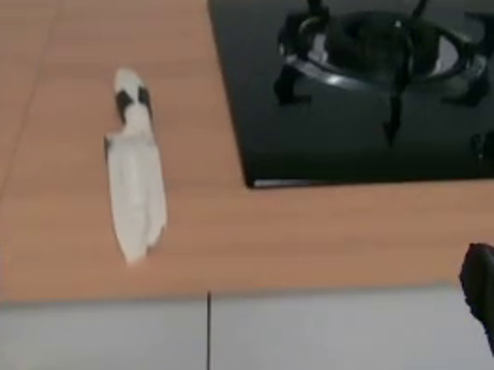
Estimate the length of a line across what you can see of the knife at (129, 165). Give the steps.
True size ≈ 3.9 cm
Edges: (108, 168), (160, 162)
Apparent size = √((160 - 108)² + (168 - 162)²) = 52 px
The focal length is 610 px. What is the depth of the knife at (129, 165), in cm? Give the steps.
Distance from the camera = focal length × true size / apparent size = 610 × 3.9 / 52 = 45.8 cm
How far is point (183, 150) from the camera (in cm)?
47.8
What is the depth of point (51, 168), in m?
0.464
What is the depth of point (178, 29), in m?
0.626
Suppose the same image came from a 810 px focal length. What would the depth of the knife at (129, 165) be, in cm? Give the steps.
Distance from the camera = focal length × true size / apparent size = 810 × 3.9 / 52 = 60.8 cm
